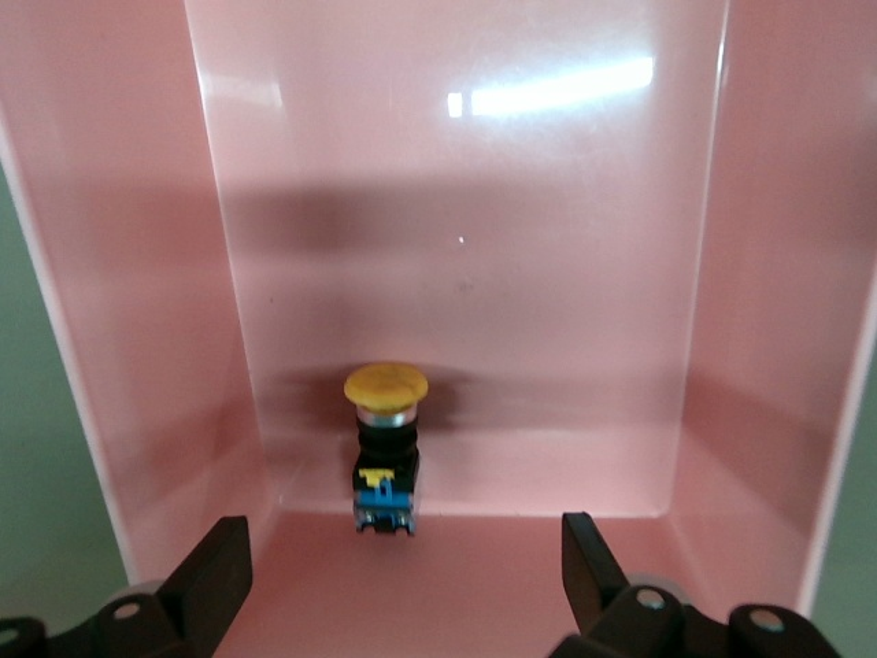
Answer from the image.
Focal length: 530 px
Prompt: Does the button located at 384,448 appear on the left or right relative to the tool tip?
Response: left

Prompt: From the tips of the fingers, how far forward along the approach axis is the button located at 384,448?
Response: 3.2 inches

